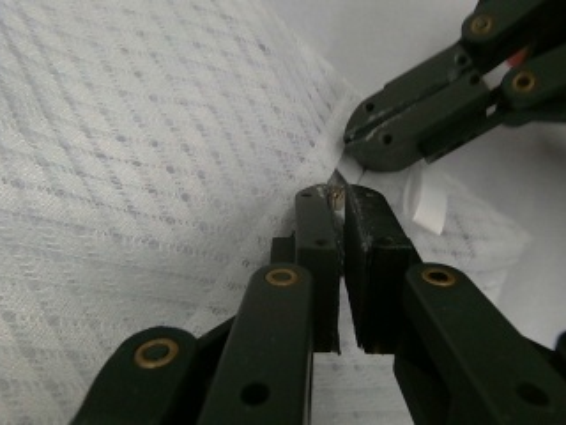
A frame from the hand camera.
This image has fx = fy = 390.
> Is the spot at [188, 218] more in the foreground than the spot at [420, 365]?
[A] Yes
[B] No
B
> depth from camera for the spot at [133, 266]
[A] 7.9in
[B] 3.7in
B
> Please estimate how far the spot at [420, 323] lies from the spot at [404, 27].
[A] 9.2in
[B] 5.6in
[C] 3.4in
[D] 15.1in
B
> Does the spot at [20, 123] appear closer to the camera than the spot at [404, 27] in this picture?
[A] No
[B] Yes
B
